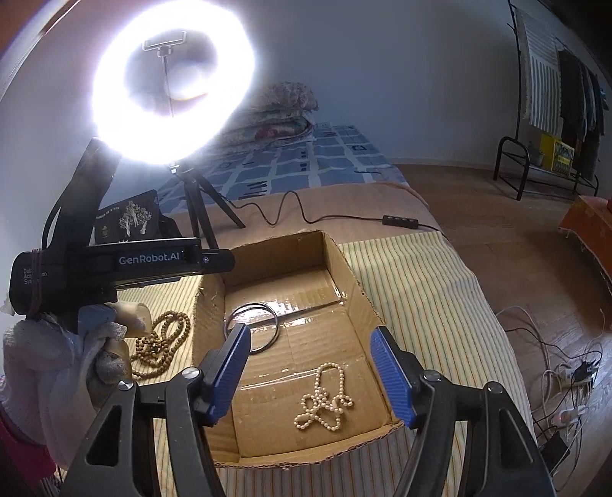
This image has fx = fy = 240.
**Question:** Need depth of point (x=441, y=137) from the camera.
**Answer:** 1.363 m.

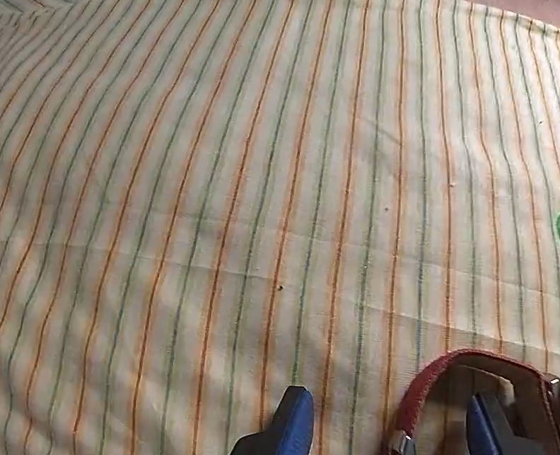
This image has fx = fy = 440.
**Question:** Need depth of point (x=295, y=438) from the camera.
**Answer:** 0.092 m.

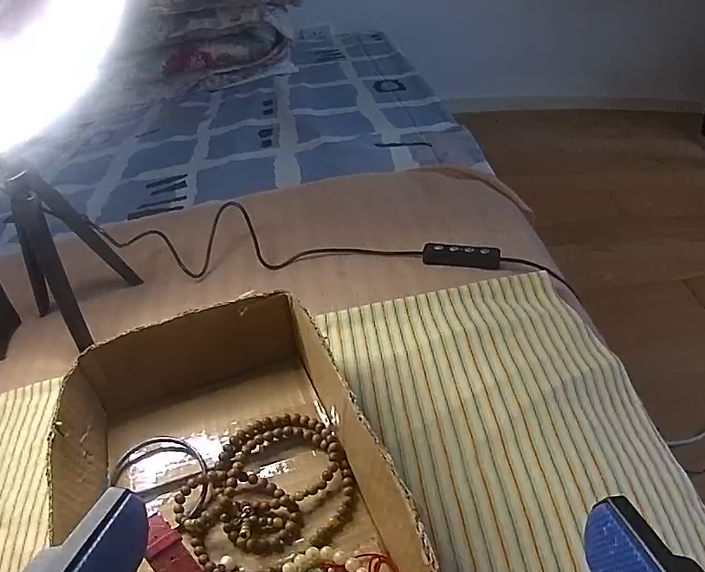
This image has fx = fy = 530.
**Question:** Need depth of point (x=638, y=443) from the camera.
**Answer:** 0.310 m.

